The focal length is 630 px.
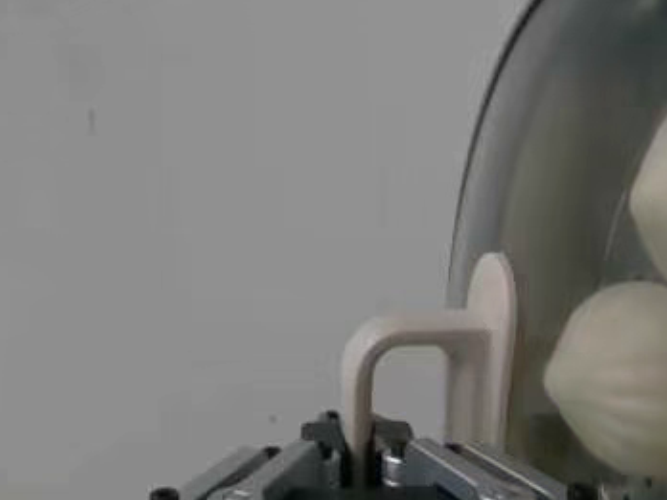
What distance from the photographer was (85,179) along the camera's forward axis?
0.468m

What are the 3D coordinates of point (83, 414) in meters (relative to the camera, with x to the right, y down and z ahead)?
(-0.192, 0.126, 0.471)

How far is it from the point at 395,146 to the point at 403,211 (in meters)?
0.048

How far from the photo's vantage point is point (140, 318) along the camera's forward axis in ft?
1.545

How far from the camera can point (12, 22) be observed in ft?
1.519

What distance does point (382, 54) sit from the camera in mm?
471

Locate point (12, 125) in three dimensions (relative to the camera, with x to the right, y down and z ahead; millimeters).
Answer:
(-238, -92, 465)

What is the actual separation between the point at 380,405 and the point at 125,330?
0.665ft

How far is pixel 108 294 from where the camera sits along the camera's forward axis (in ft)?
1.542

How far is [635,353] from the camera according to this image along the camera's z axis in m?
0.230

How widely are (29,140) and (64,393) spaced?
0.192 m

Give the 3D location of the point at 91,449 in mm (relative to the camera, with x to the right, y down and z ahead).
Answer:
(-187, 153, 472)

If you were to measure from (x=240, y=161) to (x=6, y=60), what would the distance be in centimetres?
18.8

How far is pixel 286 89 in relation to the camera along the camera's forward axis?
0.469 metres

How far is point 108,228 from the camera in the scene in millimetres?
469

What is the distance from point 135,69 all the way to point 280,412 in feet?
0.907

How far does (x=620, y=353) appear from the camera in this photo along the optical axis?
23.3 cm

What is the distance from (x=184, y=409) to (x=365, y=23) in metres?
0.316
